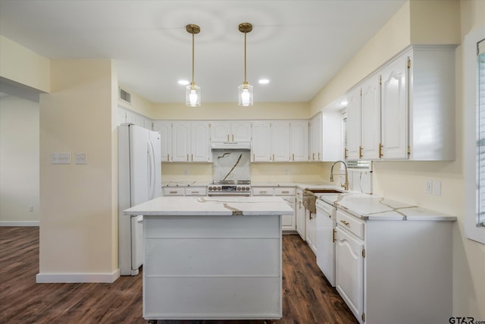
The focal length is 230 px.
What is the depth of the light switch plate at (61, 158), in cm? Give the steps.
Opposite edges: (51, 158), (70, 158)
Real size ≈ 23.2 cm
Apparent size = 70 - 51 = 19 px
Depth = focal length * real size / apparent size = 230 * 23.2 / 19 = 280.8 cm
